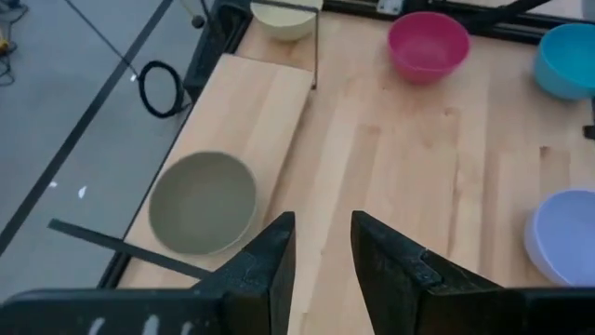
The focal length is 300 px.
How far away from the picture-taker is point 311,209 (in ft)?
1.67

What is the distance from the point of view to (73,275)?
1285 mm

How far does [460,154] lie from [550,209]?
0.16m

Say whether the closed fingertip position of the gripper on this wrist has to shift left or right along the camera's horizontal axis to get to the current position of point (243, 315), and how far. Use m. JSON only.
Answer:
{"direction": "left", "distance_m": 0.018}

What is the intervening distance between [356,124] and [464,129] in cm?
20.1

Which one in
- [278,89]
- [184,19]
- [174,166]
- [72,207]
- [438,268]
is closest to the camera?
[438,268]

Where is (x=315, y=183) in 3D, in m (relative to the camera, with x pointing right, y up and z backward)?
(0.027, -0.023, -0.528)

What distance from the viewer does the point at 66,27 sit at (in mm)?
1937

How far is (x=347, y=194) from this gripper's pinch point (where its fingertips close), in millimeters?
414

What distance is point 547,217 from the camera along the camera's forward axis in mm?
451

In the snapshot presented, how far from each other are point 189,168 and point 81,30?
2136 millimetres

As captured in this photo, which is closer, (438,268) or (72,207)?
(438,268)

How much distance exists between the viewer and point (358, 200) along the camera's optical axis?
51.2 cm

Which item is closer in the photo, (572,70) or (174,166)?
(174,166)

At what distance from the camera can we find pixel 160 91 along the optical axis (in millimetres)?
1624

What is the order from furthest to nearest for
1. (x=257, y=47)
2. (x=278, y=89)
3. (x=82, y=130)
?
(x=82, y=130) > (x=257, y=47) > (x=278, y=89)

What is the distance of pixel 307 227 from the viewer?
19.50 inches

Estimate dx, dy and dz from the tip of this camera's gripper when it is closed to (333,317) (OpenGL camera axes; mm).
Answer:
(38, -195, -327)

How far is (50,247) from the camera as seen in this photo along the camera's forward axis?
1.34 meters

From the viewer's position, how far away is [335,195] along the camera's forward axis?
1.697 feet

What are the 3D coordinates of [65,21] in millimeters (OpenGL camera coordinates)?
(-1539, 975, -1958)

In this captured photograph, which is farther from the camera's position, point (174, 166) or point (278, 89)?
point (278, 89)

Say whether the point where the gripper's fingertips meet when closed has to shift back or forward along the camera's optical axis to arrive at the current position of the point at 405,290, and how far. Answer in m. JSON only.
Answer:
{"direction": "back", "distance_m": 0.047}

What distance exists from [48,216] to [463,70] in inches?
69.46

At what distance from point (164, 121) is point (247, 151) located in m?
1.29

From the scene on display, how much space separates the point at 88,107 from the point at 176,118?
0.52 m

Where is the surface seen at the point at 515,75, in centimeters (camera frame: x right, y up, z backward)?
(44.1, 19.4, -61.0)
